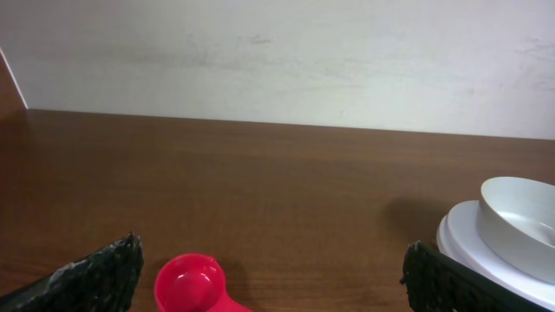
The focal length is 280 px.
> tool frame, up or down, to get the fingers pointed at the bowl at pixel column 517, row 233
down
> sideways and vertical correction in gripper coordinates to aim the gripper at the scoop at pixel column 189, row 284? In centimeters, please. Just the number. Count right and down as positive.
[-8.1, 14.8]
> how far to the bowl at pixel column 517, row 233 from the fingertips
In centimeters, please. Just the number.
25.9
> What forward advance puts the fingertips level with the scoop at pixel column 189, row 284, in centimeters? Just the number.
10.9
